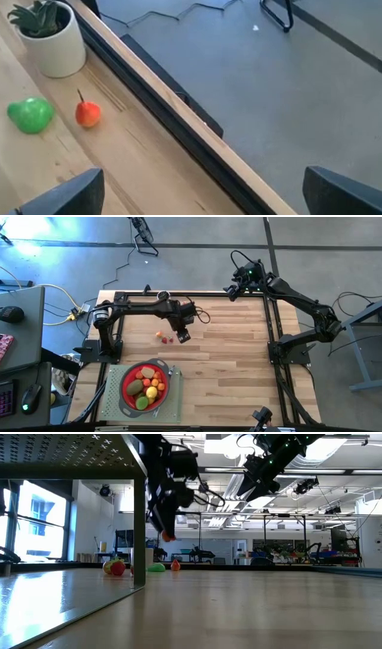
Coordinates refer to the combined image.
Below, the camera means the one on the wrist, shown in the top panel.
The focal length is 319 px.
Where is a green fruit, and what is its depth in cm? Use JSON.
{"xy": [32, 115], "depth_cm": 39.7}
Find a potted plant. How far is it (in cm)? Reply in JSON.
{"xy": [52, 35], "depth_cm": 39.3}
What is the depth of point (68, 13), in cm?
41.4
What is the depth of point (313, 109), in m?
1.459
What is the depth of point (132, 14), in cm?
181.4
